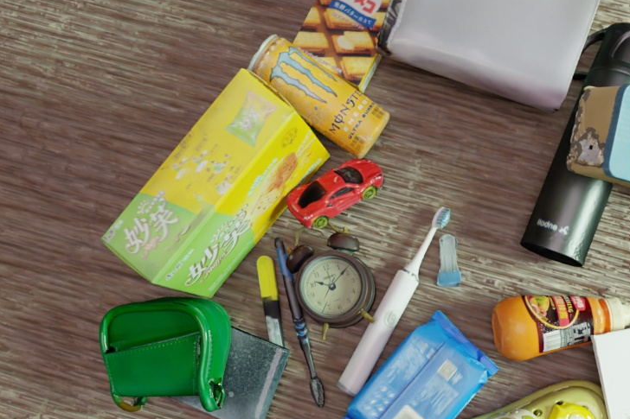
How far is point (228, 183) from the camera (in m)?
0.752
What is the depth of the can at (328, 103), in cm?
82.4
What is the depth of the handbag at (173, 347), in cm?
82.4
